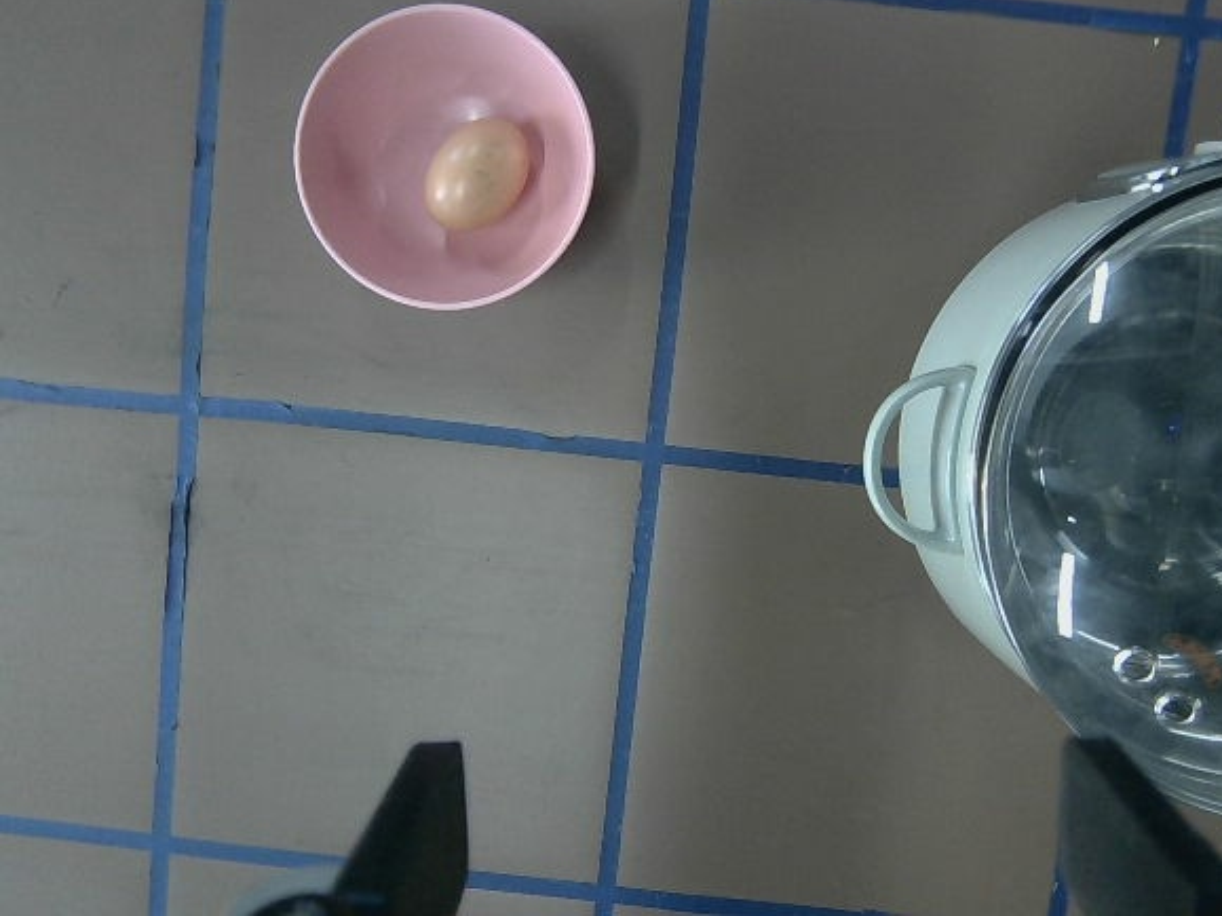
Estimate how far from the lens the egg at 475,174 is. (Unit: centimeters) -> Depth: 46 cm.
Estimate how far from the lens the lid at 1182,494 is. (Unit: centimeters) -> Depth: 44 cm.
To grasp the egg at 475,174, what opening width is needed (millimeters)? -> Somewhere near 44 mm.
